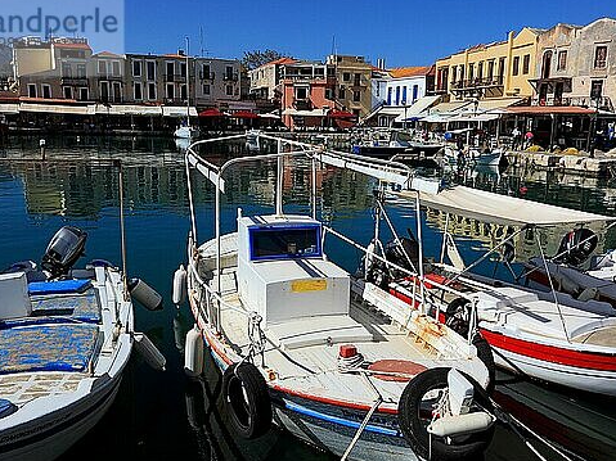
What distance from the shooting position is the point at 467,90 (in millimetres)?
74667

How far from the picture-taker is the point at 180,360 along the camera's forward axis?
12.1m

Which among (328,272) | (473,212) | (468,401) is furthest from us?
(473,212)

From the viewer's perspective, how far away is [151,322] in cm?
1380

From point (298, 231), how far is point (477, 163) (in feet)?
147

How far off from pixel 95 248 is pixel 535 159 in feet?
140

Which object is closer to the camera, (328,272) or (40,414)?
(40,414)

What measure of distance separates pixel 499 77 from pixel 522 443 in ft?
225

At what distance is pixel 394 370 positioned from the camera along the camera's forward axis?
27.0ft

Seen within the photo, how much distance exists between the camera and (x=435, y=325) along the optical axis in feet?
31.4

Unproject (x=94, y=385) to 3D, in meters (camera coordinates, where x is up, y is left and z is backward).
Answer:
(-2.11, 2.90, -7.97)

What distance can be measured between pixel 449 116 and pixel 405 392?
6059 cm

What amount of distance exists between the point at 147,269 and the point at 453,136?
182 ft

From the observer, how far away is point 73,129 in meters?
79.2

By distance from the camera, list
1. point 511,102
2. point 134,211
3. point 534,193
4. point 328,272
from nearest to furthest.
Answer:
point 328,272
point 134,211
point 534,193
point 511,102

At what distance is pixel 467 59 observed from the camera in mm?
76257

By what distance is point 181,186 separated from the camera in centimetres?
3865

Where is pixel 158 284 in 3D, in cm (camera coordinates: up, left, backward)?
(-155, 428, -1686)

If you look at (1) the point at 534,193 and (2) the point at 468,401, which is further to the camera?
(1) the point at 534,193

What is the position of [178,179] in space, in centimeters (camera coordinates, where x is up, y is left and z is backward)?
(368, 929, -4204)

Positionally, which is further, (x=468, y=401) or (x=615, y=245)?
(x=615, y=245)

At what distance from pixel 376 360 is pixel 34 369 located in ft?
16.2

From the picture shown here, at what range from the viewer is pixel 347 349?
27.7 feet
